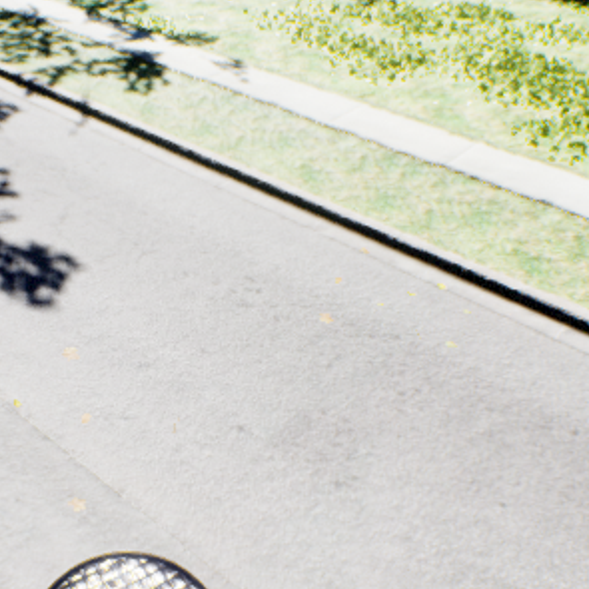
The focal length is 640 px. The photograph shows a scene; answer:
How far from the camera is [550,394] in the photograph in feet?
19.1

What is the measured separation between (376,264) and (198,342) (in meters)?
2.38

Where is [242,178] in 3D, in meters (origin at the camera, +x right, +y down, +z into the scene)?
(-0.70, -1.39, 8.09)

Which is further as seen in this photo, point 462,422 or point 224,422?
point 462,422

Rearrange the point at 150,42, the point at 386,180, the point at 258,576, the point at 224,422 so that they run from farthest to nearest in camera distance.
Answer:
the point at 150,42
the point at 386,180
the point at 224,422
the point at 258,576

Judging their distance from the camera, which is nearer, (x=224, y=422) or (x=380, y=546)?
(x=380, y=546)

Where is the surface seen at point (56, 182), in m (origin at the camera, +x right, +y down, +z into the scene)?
(-2.82, -1.31, 7.33)

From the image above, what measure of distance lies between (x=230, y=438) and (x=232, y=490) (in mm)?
474

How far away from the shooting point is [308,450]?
473 centimetres

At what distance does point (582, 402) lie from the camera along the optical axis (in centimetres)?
582

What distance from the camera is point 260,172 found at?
8121mm

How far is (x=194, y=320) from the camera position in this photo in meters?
5.71

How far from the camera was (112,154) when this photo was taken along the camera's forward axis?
8.16m

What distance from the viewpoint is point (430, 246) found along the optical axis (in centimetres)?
731

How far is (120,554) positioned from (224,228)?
163 inches

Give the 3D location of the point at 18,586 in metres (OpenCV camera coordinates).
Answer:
(-1.61, 1.72, 3.37)

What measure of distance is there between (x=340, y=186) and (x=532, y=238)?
217cm

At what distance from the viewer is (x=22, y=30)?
11274 mm

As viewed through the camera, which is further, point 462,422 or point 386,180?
point 386,180

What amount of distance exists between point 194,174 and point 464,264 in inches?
131

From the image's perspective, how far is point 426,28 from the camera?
14.9 m

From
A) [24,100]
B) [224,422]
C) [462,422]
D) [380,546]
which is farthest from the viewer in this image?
[24,100]

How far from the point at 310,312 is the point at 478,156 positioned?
451 centimetres
